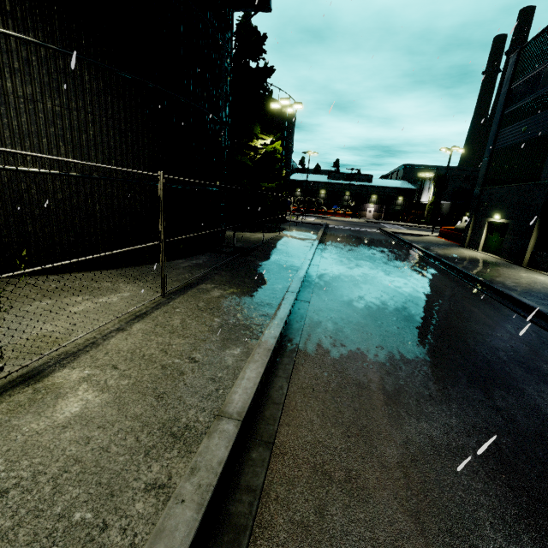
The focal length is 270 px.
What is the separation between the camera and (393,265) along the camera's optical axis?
14820 mm

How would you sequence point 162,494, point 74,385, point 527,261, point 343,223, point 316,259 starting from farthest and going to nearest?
point 343,223 → point 527,261 → point 316,259 → point 74,385 → point 162,494

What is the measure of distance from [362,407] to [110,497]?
10.8ft

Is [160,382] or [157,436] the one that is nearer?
[157,436]

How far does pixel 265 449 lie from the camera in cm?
321

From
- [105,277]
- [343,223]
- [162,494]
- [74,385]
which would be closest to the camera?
[162,494]

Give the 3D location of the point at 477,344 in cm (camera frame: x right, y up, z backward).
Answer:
(480, -167, -646)

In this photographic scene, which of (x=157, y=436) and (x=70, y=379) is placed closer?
(x=157, y=436)

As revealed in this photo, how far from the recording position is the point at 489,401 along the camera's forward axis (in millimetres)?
4508

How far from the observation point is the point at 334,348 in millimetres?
5707

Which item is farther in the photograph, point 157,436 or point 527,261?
point 527,261

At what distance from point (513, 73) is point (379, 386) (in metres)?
29.1

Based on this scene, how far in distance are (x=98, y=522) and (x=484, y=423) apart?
4943 millimetres

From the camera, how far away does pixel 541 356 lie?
243 inches

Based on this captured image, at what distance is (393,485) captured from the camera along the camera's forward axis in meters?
3.00

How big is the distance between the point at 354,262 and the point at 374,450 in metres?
11.9

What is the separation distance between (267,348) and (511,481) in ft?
11.6

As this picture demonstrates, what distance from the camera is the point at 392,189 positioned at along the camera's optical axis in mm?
64125

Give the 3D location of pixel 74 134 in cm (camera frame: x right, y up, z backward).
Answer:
(-570, 399, -781)

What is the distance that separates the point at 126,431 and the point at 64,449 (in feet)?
2.05

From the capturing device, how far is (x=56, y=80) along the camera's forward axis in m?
7.29

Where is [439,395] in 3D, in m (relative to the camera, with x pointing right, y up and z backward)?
(2.75, -2.01, -4.55)

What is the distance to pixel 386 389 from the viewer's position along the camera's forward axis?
4582 millimetres
